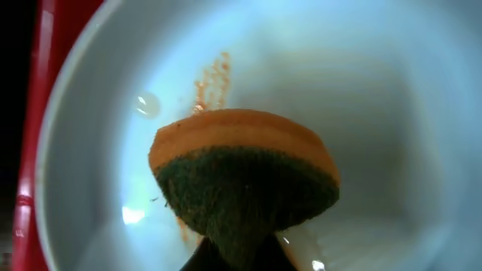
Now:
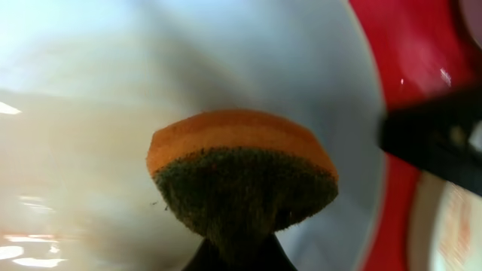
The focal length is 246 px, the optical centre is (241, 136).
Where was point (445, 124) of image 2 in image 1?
out of view
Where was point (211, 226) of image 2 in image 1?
on the gripper
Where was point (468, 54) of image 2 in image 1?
out of view
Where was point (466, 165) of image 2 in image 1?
out of view
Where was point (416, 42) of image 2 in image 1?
out of view
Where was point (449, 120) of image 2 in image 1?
out of view
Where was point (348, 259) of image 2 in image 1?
out of view
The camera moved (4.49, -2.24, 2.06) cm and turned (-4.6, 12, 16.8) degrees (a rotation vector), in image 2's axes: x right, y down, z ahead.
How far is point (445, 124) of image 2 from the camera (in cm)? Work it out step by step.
In image 1: out of view, so can't triangulate
Depth: about 7.5 cm
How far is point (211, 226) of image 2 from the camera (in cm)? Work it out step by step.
In image 1: it moves with the camera, so can't triangulate
Depth: about 7.0 cm
